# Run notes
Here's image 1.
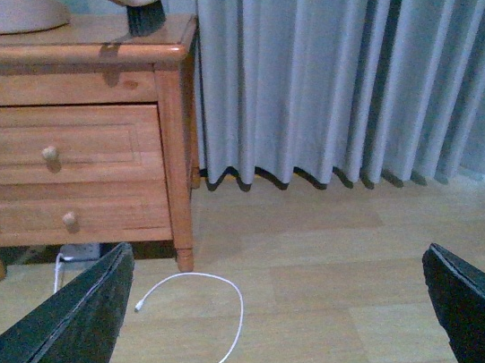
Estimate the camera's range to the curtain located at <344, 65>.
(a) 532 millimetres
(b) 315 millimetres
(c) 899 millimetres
(c)

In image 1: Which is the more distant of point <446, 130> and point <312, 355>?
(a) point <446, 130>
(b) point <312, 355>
(a)

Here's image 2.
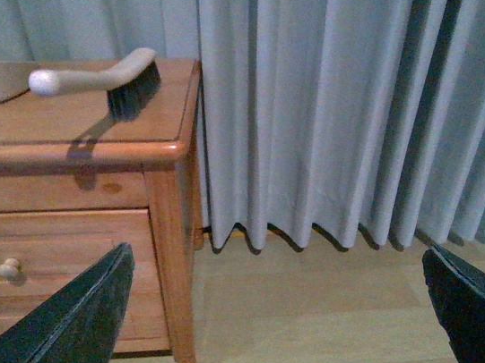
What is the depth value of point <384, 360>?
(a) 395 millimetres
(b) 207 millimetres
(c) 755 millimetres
(c)

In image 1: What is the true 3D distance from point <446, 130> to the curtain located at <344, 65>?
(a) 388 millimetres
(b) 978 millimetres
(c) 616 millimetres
(a)

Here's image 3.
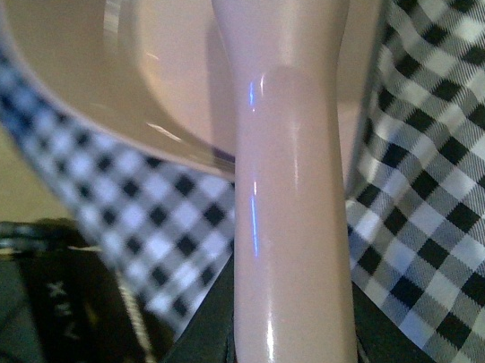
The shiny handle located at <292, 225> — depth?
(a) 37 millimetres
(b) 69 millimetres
(b)

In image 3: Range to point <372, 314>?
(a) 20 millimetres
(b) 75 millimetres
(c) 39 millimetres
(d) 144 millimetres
(b)

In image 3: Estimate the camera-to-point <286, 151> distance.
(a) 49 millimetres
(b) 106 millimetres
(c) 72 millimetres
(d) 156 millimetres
(c)

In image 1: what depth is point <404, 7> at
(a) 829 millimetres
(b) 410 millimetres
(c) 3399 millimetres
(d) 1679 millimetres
(a)

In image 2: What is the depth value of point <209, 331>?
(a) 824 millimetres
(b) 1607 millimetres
(a)

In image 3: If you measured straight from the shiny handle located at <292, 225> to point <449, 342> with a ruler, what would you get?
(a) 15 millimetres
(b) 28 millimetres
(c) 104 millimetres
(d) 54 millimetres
(c)

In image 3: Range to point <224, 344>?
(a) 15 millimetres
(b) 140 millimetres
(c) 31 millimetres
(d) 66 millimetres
(d)

